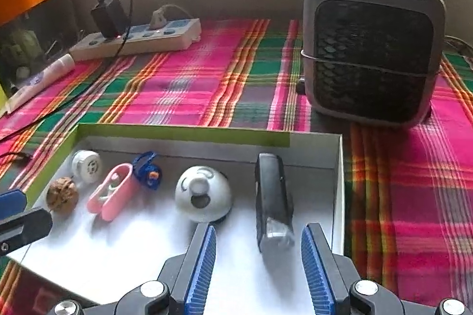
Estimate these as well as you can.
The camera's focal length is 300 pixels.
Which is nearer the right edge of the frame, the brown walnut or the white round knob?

the white round knob

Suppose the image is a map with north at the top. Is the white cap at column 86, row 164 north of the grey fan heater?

no

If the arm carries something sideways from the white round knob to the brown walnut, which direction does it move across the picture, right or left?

left

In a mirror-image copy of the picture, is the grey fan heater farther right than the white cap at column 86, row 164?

no

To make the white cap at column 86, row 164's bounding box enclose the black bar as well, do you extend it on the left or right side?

right

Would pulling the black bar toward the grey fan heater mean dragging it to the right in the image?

yes

